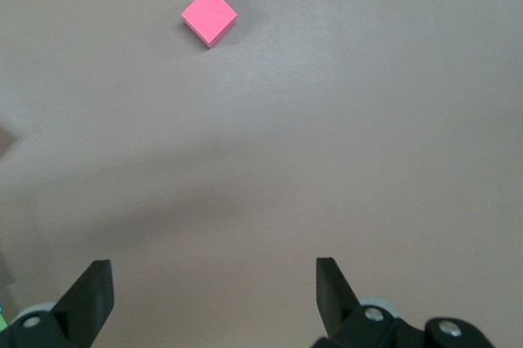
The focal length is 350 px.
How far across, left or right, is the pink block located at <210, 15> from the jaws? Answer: 2.8 cm left
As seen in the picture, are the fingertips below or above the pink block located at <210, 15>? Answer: below
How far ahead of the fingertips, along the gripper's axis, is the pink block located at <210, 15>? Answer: 37.4 cm
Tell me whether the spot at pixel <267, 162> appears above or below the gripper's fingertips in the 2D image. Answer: above
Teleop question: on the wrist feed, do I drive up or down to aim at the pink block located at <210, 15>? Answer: up
